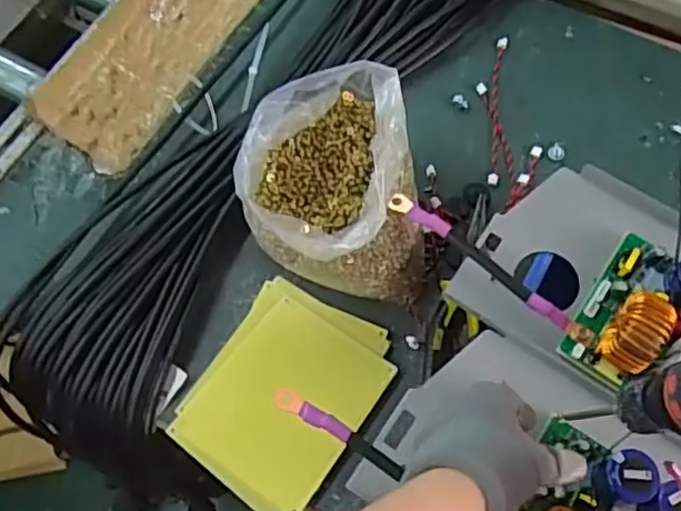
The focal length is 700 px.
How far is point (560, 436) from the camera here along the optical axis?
1.678 feet

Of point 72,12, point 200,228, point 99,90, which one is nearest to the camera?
point 200,228

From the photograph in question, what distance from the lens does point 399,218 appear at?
59.4 centimetres

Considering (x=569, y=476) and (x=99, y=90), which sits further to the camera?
(x=99, y=90)

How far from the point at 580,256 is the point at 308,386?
0.259m

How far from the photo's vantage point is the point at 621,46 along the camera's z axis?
2.457ft

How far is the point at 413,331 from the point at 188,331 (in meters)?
0.208

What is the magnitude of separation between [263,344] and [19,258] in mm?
253

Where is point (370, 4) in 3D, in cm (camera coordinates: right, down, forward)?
(3.2, -26.8, 74.8)

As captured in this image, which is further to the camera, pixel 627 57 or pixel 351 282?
pixel 627 57

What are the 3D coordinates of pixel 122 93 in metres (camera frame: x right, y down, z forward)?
(-0.228, -0.170, 0.743)

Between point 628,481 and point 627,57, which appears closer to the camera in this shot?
point 628,481

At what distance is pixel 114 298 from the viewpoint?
2.099ft

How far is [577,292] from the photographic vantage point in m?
0.566

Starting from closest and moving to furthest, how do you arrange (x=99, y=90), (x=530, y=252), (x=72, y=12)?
1. (x=530, y=252)
2. (x=99, y=90)
3. (x=72, y=12)

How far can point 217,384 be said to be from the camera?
61.6 cm

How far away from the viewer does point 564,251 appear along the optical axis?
58.4 centimetres

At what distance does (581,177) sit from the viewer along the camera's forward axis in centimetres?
60.2

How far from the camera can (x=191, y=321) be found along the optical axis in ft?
2.140

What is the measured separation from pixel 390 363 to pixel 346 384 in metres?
0.045

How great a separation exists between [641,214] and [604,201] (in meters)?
0.032

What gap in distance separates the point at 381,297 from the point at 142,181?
0.890 ft

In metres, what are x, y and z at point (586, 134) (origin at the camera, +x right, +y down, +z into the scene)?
(0.255, -0.125, 0.715)
